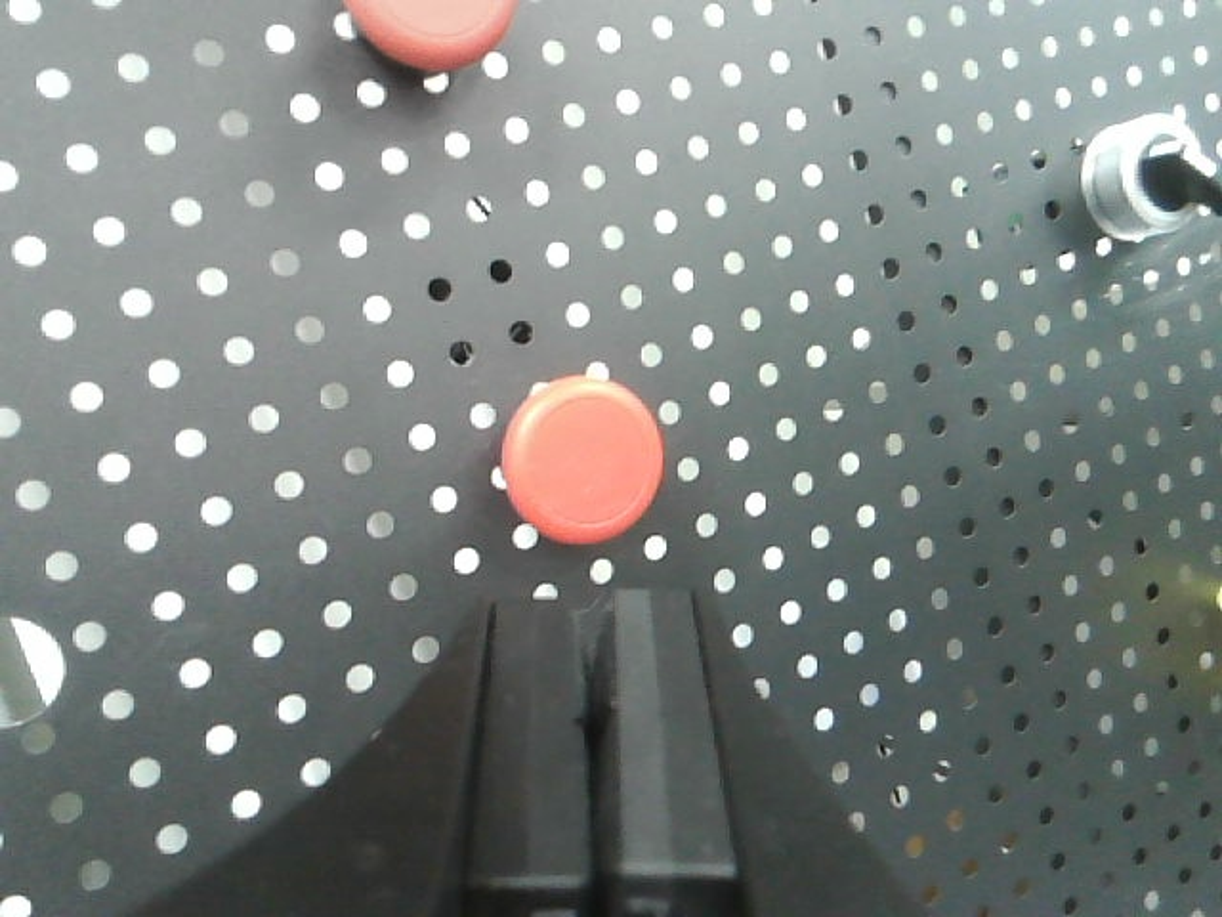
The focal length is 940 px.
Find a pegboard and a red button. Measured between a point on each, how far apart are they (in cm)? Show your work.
Pegboard: at (230, 381), depth ≈ 21.5 cm
Red button: at (581, 461), depth ≈ 22.1 cm
Difference across the image ≈ 8.2 cm
Depth difference = 22.1 - 21.5 = 0.6 cm
Total distance = √(difference across the image² + depth difference²) = √(8.2² + 0.6²) = 8.2 cm
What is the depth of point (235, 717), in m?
0.21
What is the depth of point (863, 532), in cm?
27.3
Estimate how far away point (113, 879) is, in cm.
20.6
